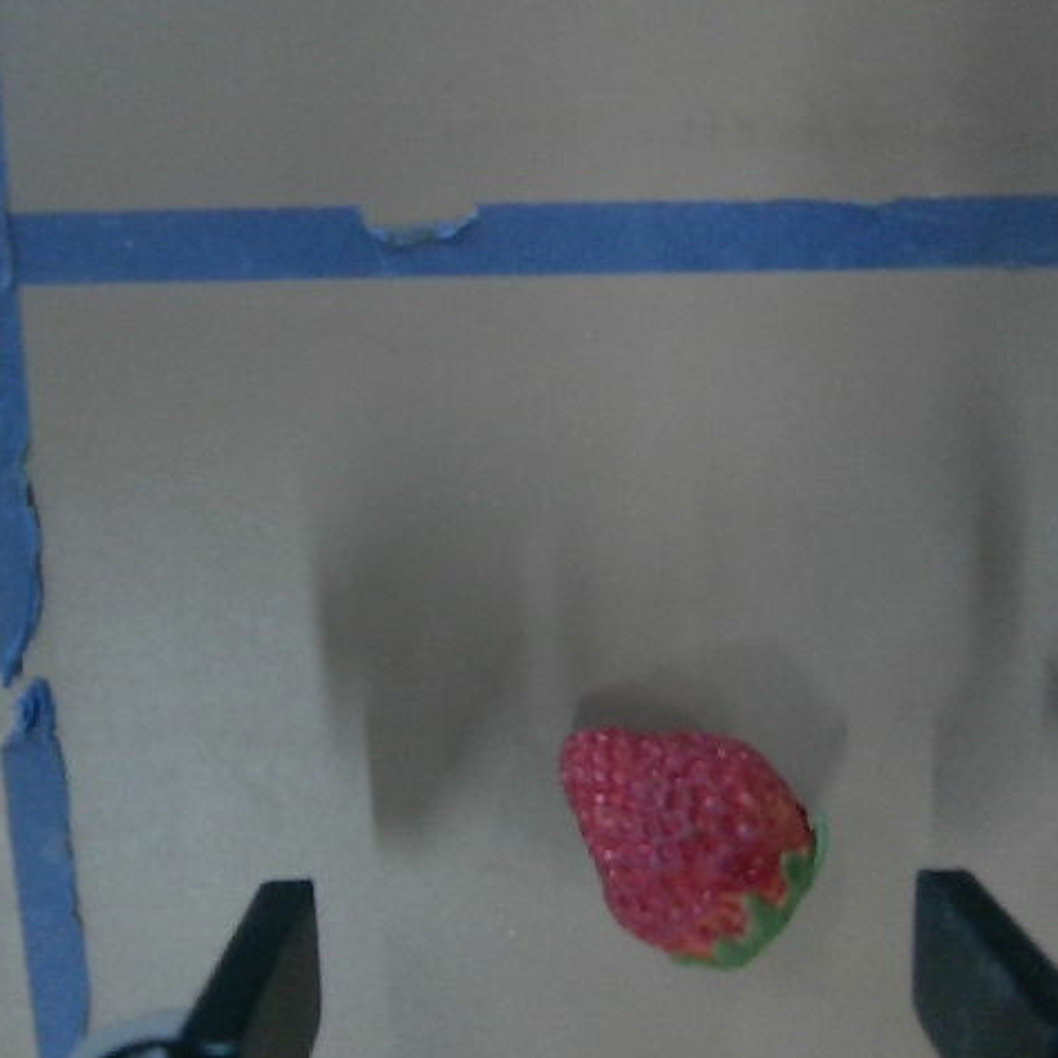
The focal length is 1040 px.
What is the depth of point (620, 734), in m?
0.157
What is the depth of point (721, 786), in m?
0.145
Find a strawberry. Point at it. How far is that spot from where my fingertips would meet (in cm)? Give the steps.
Where the fingertips would meet: pixel (610, 905), depth ≈ 16.0 cm
Strawberry: pixel (703, 846), depth ≈ 14.0 cm
Forward = object depth - fingertip depth = 14.0 - 16.0 = -2.0 cm
Right of the fingertips ≈ 1.1 cm
Down from the fingertips ≈ -1.5 cm
Distance = √(forward² + right² + down²) = √((-2.0)² + 1.1² + (-1.5)²) = 2.7 cm
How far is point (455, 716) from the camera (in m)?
0.161
